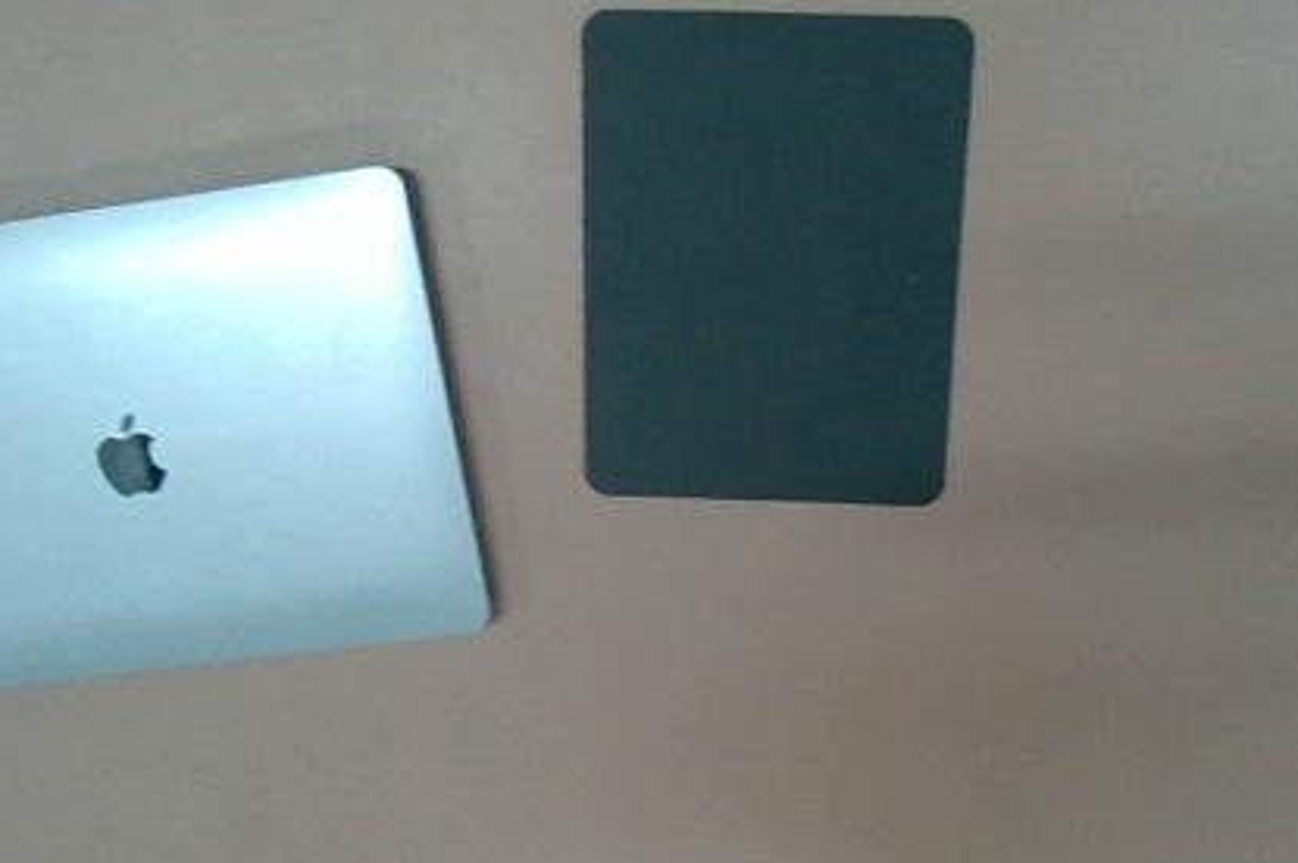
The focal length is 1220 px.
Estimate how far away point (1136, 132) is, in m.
0.51
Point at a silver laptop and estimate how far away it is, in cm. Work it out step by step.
Pixel: (123, 439)
Edge pixels: (83, 214), (152, 668)
Span in pixels = sqrt((152 - 83)**2 + (668 - 214)**2) = 459 px
Physical span ~ 21.3 cm
Depth = focal length * physical span / span in pixels = 1220 * 21.3 / 459 = 56.6 cm
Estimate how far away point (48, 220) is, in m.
0.53
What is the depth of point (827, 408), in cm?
54.7
